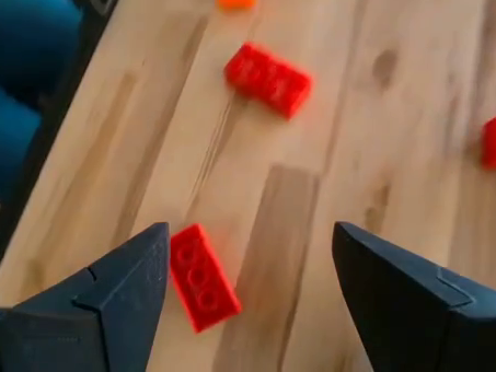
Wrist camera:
**Question:** From the wrist camera's point of view, how high or low is the glossy orange block at (232, 1) relative to the gripper's aim?
[A] down 9.0 cm
[B] up 9.0 cm
**Answer:** B

**Question:** how much do i slide the jaws over and up or down so they're lined up on the red block at (206, 293)
[A] left 2.0 cm and up 9.5 cm
[B] left 2.0 cm and down 9.5 cm
**Answer:** B

**Question:** tcp to the glossy orange block at (232, 1) along the approach axis, how far
[A] 24.5 cm
[B] 3.0 cm
[C] 12.2 cm
[D] 6.0 cm
**Answer:** A

**Question:** Forward distance along the approach axis, fingertips to the red block at (206, 293)?
[A] 19.2 cm
[B] 9.1 cm
**Answer:** B

